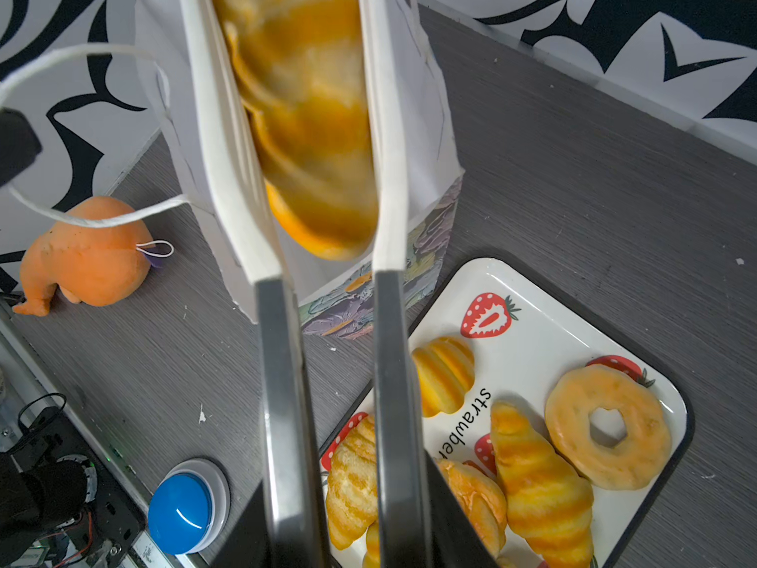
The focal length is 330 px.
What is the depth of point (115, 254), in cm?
39.2
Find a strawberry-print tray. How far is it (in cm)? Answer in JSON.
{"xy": [532, 340], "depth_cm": 37.1}
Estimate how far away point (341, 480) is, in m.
0.329
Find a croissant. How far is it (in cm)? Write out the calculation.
Pixel: (549, 496)
Opposite edges: (508, 517), (566, 461)
Size in the image = sqrt((566 - 508)^2 + (517 - 461)^2) = 81 px
Actual size ≈ 7.3 cm
Depth = focal length * actual size / size in the image = 330 * 7.3 / 81 = 29.7 cm
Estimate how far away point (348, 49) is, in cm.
10.0
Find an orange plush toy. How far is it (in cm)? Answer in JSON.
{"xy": [91, 262], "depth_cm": 38.3}
